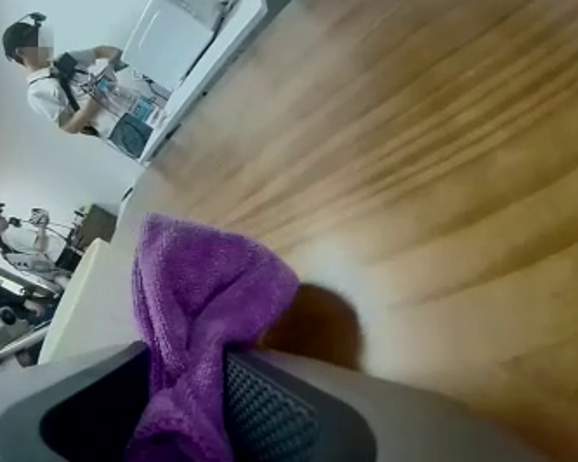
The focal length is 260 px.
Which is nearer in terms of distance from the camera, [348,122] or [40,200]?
[348,122]

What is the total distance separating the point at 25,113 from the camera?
1.58m

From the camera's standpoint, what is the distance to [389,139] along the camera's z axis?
0.479ft

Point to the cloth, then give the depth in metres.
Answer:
(190,372), 0.089 metres

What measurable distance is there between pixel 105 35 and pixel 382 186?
2188 millimetres

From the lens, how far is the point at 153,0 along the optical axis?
0.62 m

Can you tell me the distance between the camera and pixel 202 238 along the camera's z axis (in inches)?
4.12

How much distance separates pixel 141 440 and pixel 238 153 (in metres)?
0.26

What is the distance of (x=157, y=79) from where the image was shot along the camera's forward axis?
0.87 meters

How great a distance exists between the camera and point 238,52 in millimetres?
533

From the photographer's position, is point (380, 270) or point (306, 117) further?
point (306, 117)

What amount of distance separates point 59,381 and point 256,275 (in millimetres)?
83

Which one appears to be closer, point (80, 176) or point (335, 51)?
point (335, 51)

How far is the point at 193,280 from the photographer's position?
101mm

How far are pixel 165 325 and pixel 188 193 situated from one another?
27.1 centimetres

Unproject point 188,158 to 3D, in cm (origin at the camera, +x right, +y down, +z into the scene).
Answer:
(-16.5, -12.4, 41.1)

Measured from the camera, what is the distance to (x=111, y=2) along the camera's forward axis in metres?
1.10

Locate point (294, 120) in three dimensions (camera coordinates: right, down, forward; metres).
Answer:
(0.008, -0.094, 0.222)
